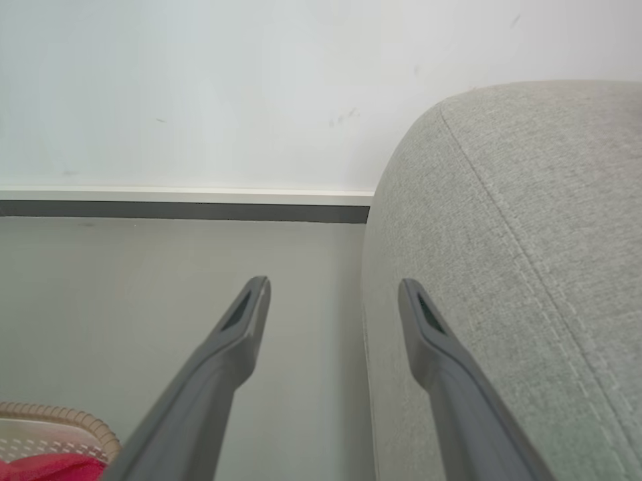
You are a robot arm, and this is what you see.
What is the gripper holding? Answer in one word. Nothing
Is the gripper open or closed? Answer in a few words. It is open.
Let me check the distance from the seat at <580, 233> to the dark baseboard at <138, 208>. (Unit: centimeters) Estimated: 68.6 centimeters.
Depth estimate for the point at <597, 276>, please. (Unit: centimeters) It's about 11.3 centimeters away.
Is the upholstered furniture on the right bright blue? No, it is light grey.
At what distance from the camera does the seat at <580, 233> appear? (Unit: centimeters) The seat at <580, 233> sits about 12.7 centimeters away.
